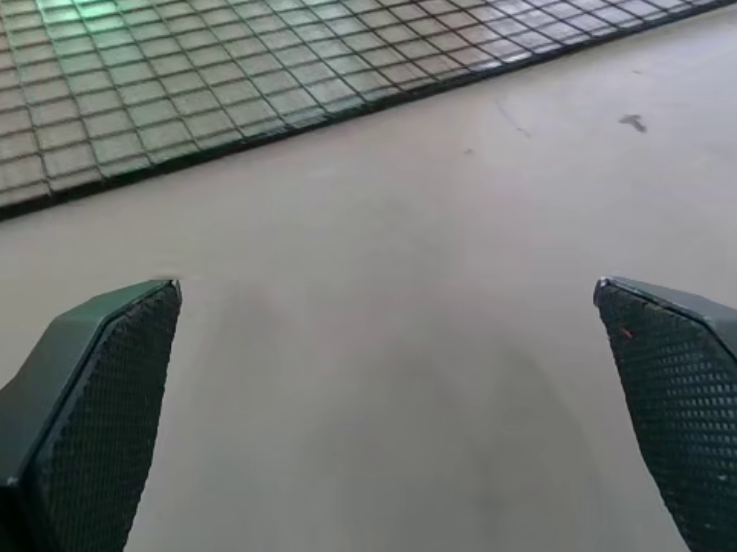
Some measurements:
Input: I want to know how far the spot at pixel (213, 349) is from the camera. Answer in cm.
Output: 11.8 centimetres
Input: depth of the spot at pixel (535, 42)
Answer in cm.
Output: 20.6 centimetres
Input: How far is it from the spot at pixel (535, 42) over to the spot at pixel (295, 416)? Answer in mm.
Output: 160 millimetres
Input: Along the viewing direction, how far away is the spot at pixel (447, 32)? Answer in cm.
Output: 20.7 centimetres
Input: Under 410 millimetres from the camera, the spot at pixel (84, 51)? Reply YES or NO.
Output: YES
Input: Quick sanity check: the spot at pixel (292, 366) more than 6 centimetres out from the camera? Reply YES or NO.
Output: YES
